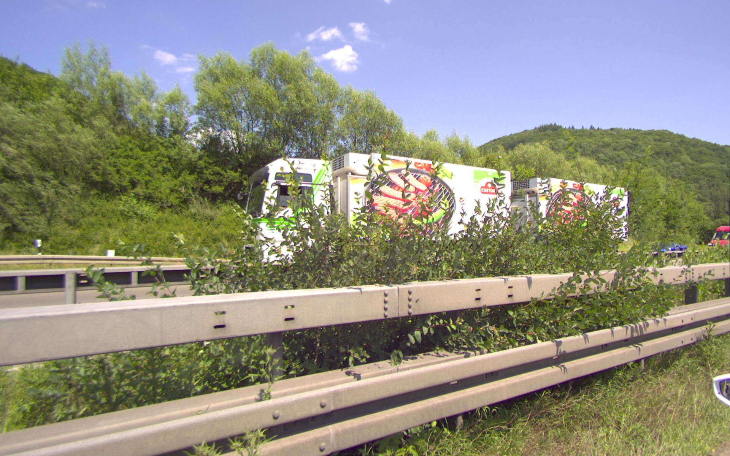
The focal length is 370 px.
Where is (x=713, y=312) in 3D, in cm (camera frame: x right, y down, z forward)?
(375, 86, 406)

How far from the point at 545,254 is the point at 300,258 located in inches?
80.8

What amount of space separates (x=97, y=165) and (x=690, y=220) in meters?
75.9

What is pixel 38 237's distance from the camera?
1435cm

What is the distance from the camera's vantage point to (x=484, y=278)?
2.72 metres

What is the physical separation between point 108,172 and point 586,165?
160ft

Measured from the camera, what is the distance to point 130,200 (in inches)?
803

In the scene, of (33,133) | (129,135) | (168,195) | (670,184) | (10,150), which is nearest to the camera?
(10,150)

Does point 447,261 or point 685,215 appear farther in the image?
point 685,215

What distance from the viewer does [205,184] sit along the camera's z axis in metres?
23.0

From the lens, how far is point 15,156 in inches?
746

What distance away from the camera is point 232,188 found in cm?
2545

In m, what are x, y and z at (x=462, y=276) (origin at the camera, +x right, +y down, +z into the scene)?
(0.71, 0.33, 2.82)

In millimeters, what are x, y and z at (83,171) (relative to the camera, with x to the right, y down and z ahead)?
(-15638, -3127, 20582)

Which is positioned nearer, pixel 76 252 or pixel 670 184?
pixel 76 252

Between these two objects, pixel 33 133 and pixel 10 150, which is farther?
pixel 33 133

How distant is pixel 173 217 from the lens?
2146cm

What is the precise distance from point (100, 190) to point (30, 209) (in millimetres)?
3662

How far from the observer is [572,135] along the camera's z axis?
334cm

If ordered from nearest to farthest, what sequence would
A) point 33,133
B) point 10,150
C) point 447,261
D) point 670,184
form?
1. point 447,261
2. point 10,150
3. point 33,133
4. point 670,184

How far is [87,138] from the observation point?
1917cm

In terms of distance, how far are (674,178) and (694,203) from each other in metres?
4.57

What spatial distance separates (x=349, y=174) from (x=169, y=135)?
19.5 m
